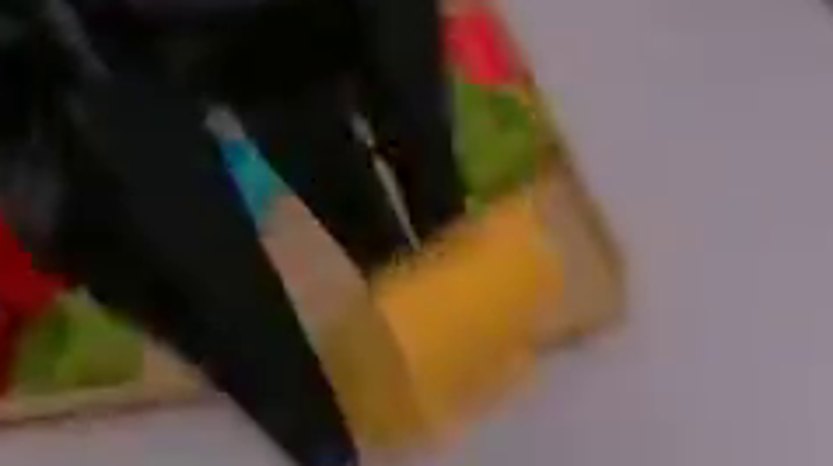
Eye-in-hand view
> Determine the physical width of the yellow block at x=442, y=334.
A) 2.7 centimeters
B) 0.7 centimeters
C) 5.4 centimeters
D) 1.4 centimeters
A
> How far does the camera sit from the yellow block at x=442, y=334?
A) 35.0 centimeters
B) 21.0 centimeters
B
> Longest side of the yellow block at x=442, y=334 — how long?
A) 8.5 centimeters
B) 17.4 centimeters
C) 35.5 centimeters
D) 4.1 centimeters
D
